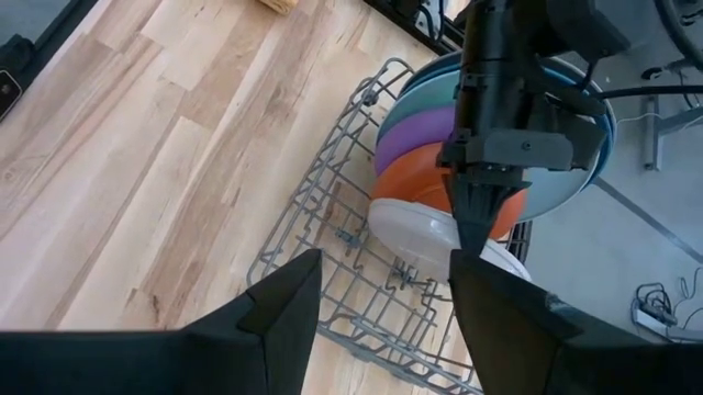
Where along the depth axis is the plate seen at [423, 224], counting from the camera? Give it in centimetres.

approximately 31.9 cm

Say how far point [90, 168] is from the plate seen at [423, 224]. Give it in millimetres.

approximately 364 mm

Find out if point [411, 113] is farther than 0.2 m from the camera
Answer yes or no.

yes

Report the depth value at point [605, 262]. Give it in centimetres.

approximately 204.7 cm

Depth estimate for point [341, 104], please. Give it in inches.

approximately 21.6 in

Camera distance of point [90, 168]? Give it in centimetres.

approximately 38.9 cm

